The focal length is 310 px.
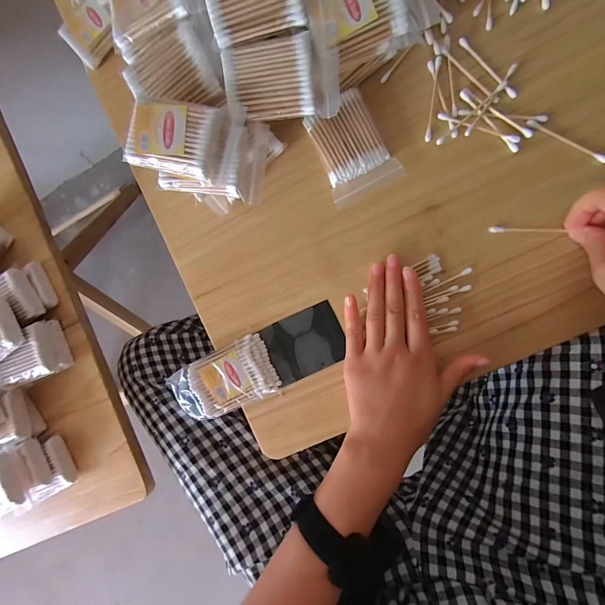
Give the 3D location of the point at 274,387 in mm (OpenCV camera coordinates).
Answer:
(-28, 85, 315)

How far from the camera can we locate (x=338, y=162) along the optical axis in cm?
28.8

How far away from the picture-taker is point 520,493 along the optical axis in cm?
28.6

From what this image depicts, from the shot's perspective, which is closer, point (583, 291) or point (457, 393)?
point (583, 291)

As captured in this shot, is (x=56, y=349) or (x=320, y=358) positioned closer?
(x=320, y=358)

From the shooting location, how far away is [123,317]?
0.669 metres

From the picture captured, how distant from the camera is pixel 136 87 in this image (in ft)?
0.880

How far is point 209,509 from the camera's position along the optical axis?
33.6 centimetres

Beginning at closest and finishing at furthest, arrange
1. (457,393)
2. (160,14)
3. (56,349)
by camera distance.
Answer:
1. (160,14)
2. (56,349)
3. (457,393)

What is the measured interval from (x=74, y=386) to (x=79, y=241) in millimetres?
351

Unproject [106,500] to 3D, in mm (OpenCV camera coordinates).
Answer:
(-217, 220, 347)

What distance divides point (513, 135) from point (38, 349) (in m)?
0.507

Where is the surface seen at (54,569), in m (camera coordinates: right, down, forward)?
(-0.909, 0.978, 1.149)

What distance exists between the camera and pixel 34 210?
0.368 metres

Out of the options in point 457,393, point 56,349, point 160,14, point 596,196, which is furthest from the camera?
point 457,393

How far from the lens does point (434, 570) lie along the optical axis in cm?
26.7

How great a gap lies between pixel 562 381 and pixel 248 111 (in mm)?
358

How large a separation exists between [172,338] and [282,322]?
172mm

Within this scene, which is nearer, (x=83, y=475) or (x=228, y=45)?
(x=228, y=45)

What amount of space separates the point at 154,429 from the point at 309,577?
0.235 metres

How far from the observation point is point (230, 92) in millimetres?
254

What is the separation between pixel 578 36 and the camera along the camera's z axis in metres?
0.267

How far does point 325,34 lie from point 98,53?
0.261m
